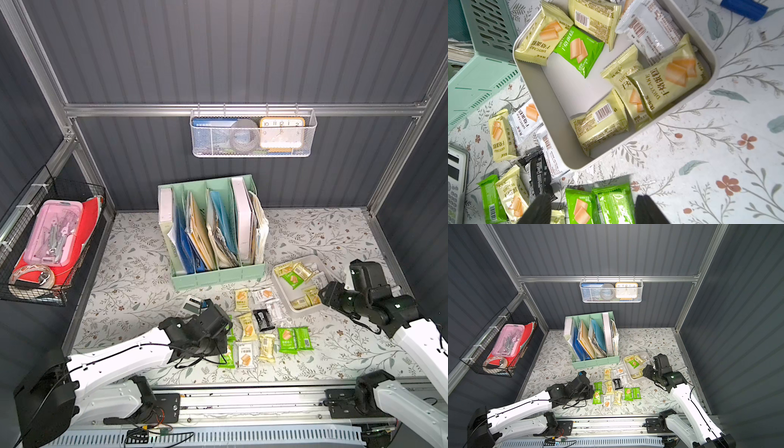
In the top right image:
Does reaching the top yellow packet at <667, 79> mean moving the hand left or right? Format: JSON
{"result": "right"}
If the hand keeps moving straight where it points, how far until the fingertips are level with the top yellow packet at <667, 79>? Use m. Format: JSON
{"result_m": 0.112}
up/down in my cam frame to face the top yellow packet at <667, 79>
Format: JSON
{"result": "up"}
